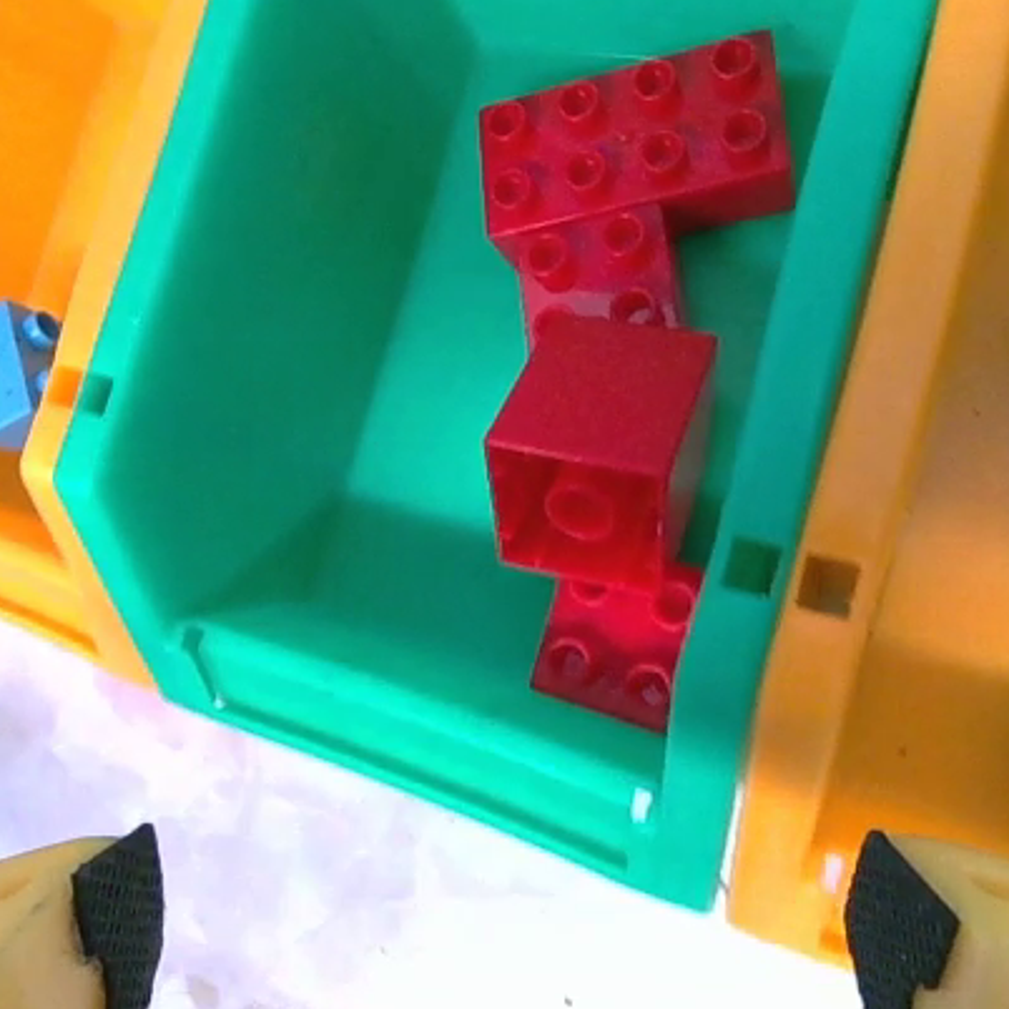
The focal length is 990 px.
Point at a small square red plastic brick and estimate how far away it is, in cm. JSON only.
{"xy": [598, 437], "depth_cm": 16.4}
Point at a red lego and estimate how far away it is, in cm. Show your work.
Position in the image: (681, 131)
Endpoints: (485, 184), (784, 118)
Size in the image = √((784 − 485)² + (184 − 118)²) = 306 px
Real size ≈ 6.1 cm
Depth = focal length × real size ÷ size in the image = 990 × 6.1 ÷ 306 = 19.7 cm
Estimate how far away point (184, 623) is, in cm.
19.3
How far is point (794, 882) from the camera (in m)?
0.147
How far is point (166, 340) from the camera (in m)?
0.172
